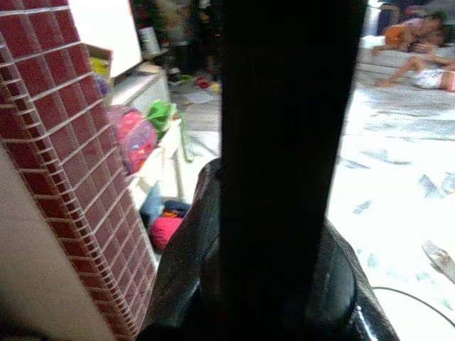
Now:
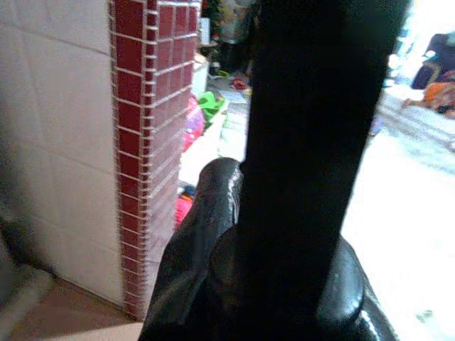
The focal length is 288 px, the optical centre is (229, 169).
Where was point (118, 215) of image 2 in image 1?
[70, 262]
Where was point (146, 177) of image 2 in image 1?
[75, 214]
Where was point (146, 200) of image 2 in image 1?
[88, 239]
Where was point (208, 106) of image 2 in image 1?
[158, 114]
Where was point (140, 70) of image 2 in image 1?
[4, 101]
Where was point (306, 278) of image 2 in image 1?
on the gripper
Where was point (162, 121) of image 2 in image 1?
[72, 150]
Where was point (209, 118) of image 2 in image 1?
[161, 127]
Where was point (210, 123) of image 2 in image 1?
[164, 132]
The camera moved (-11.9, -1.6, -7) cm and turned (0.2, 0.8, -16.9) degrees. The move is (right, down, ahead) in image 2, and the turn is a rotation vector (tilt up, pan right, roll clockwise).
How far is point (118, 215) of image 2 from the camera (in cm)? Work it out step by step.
Match in image 1: (70, 262)
Lens distortion: small
Corrected for the turn = (70, 262) rotated by (-0.2, -0.8, 16.9) degrees = (44, 213)
Parallax in x = 44 - 118 = -74 px
Pixels from centre = 44 - 229 = -185 px
Depth = (focal length · move right - pixels from centre · move ahead) / parallax = (288 · (-11.9) - (-185) · (-7)) / (-74) = (-3427.2 - 1295) / (-74) = -4722.2 / (-74) = 63.8 cm
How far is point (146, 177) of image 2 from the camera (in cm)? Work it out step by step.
Match in image 1: (75, 214)
Lens distortion: small
Corrected for the turn = (75, 214) rotated by (-0.2, -0.8, 16.9) degrees = (63, 168)
Parallax in x = 63 - 146 = -83 px
Pixels from centre = 63 - 229 = -166 px
Depth = (focal length · move right - pixels from centre · move ahead) / parallax = (288 · (-11.9) - (-166) · (-7)) / (-83) = (-3427.2 - 1162) / (-83) = -4589.2 / (-83) = 55.3 cm
